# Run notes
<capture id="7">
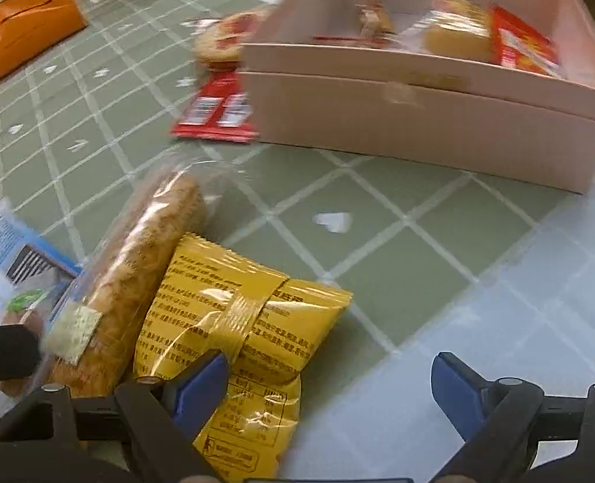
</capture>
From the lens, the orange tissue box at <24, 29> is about 0.422m away.
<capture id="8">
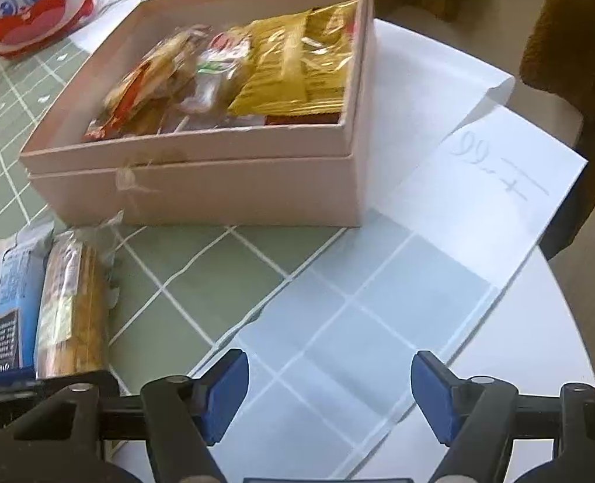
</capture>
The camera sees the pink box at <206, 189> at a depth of 0.223m.
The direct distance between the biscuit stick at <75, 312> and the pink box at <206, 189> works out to 0.094m.
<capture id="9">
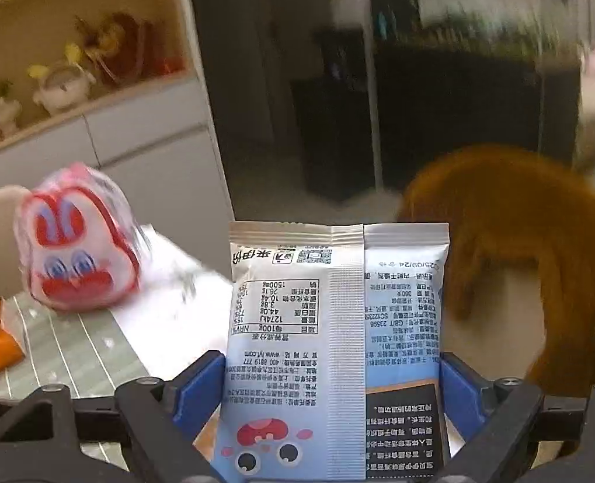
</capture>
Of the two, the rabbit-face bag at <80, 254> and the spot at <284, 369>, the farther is the rabbit-face bag at <80, 254>.
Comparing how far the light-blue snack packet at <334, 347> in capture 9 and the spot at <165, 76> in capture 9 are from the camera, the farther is the spot at <165, 76> in capture 9.
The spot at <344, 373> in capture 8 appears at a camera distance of 0.188m.
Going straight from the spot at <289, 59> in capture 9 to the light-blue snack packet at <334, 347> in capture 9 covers 2.934m.
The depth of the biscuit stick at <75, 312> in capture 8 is 0.203m.
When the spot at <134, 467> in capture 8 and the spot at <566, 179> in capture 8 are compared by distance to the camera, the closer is the spot at <134, 467> in capture 8.
